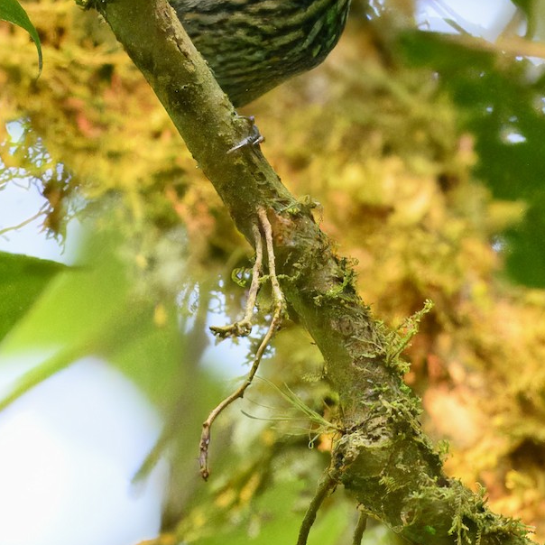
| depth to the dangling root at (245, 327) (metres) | 0.342 |
